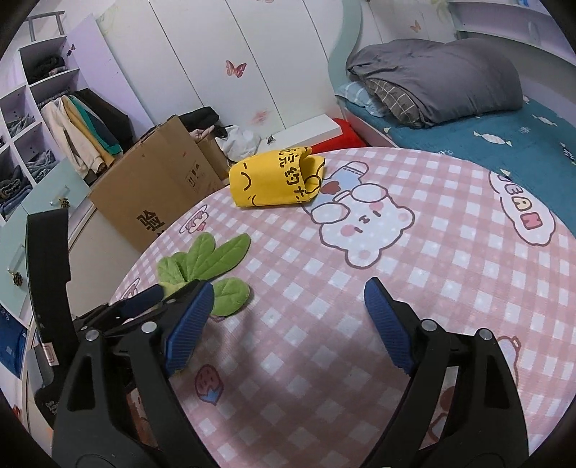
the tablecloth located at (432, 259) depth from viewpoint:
12.5 cm.
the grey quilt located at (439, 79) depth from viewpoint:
56.1 cm.
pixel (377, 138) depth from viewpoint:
92.2 cm.
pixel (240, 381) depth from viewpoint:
11.7 cm.
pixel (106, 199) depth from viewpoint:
68.2 cm.
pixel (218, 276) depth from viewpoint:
19.2 cm.
